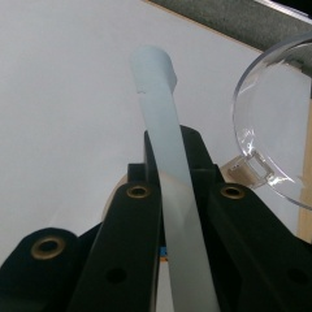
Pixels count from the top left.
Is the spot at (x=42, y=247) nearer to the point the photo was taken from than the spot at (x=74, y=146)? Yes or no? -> yes
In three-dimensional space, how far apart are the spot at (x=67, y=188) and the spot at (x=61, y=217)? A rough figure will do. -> 1 inch
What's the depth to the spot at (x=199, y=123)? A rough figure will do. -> 11 inches
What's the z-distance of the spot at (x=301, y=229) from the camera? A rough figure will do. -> 11 inches
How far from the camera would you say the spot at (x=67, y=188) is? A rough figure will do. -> 9 inches
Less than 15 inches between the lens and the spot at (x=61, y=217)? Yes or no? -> yes
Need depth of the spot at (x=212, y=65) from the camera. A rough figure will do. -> 12 inches
